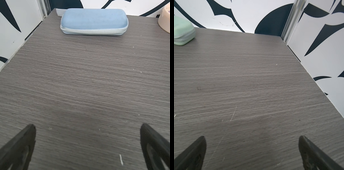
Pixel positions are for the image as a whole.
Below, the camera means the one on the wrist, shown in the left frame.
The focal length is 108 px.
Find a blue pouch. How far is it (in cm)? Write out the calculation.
Location: (93, 21)
Endpoints: (60, 21), (128, 22)
Span in the image = √((128 - 60)² + (22 - 21)²) = 68 px
Actual span ≈ 18.2 cm
Distance from the camera = focal length · actual span / span in the image = 108 · 18.2 / 68 = 28.9 cm
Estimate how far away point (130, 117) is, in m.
0.168
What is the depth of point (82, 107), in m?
0.179
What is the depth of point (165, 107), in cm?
17.7
